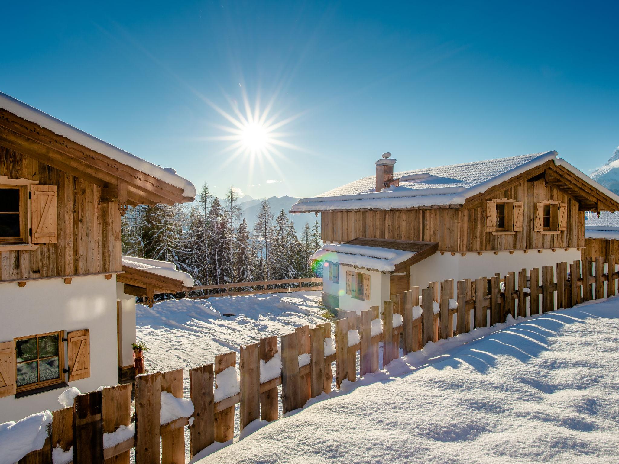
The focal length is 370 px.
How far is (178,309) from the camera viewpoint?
15297mm

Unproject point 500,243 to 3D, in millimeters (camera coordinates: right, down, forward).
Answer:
(6902, 400, 13281)

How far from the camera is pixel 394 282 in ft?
46.3

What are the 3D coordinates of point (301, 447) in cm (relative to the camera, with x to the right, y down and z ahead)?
(-7, 187, 318)

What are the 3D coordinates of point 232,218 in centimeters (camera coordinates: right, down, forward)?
(-833, -145, 3956)

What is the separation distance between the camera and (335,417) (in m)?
3.65

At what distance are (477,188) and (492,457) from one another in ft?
33.2

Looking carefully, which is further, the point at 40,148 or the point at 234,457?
the point at 40,148

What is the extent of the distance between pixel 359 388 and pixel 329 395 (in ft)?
1.39

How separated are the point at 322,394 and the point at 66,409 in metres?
2.89

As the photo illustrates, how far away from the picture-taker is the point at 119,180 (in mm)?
6602

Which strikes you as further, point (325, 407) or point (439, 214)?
point (439, 214)

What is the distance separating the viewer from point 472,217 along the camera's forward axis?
41.3ft

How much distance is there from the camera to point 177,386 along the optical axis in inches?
135

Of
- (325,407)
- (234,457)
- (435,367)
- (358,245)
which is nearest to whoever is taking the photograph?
(234,457)

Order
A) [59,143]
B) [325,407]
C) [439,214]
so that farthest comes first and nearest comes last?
1. [439,214]
2. [59,143]
3. [325,407]

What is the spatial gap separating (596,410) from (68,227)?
26.0 ft

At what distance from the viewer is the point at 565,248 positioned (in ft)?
50.5

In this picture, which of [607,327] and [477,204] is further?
[477,204]

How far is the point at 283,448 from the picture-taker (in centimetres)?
319

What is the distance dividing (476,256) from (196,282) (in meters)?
23.9

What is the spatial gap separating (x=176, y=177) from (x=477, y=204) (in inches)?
390

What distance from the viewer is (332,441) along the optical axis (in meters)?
3.23
